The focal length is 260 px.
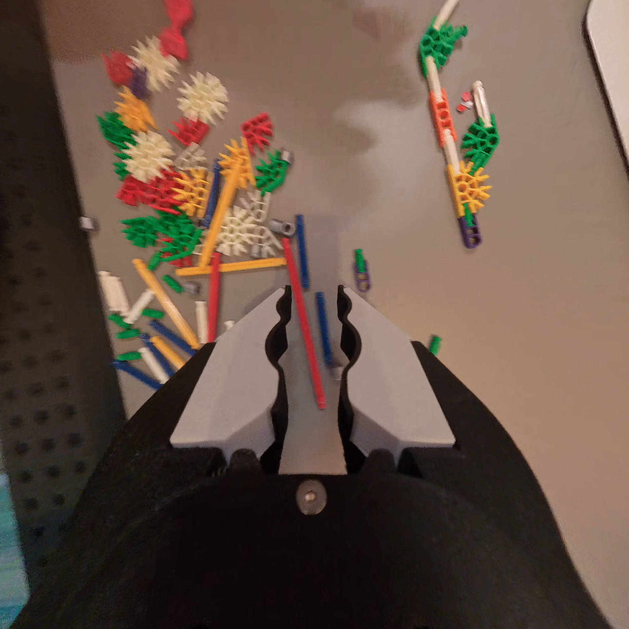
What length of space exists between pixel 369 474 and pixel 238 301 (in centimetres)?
17.5

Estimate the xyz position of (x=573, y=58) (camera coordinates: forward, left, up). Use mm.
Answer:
(184, -180, 179)

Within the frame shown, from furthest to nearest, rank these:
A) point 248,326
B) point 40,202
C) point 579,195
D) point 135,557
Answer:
1. point 40,202
2. point 579,195
3. point 248,326
4. point 135,557

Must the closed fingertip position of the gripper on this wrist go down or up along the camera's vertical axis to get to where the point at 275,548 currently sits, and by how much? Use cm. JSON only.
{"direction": "down", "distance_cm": 5.3}

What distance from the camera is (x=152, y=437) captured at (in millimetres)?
63

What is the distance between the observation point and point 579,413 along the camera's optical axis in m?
0.183

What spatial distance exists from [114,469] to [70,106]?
31.2cm

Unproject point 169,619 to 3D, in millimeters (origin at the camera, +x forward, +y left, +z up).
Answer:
(37, 20, -42)

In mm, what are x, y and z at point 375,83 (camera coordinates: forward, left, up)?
(198, -46, 173)

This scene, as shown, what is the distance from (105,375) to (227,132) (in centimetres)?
21.6

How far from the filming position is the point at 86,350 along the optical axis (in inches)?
8.04

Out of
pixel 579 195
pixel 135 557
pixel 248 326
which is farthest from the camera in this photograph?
pixel 579 195

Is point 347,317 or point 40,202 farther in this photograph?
point 40,202

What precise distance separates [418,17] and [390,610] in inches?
12.26

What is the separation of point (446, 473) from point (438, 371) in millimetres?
32

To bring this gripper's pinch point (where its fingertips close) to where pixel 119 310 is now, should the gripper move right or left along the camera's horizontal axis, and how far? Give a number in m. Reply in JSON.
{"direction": "left", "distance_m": 0.160}

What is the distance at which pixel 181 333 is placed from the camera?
21.3 cm

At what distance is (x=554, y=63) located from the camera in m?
0.185

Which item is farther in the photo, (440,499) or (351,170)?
(351,170)

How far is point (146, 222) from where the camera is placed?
0.210m

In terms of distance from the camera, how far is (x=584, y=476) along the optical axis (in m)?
0.182

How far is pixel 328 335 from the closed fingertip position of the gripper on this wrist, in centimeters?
5.6

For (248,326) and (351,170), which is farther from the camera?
(351,170)

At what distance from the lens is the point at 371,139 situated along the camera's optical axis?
7.81 inches

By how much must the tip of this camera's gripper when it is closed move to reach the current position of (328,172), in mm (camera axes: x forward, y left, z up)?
(49, -10, 94)

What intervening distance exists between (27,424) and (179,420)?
237 mm

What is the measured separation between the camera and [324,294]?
0.202 metres
